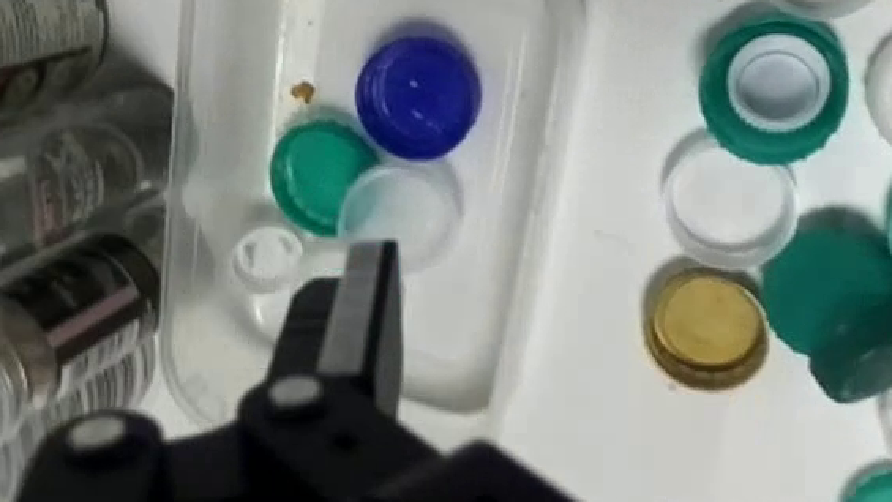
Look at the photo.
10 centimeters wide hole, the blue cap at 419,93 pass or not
Yes.
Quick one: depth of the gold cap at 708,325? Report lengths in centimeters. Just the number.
34.3
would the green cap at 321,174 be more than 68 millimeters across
No.
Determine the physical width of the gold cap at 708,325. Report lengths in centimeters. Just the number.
4.0
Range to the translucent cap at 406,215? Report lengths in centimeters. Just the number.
37.0
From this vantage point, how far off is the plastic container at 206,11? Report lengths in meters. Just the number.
0.375
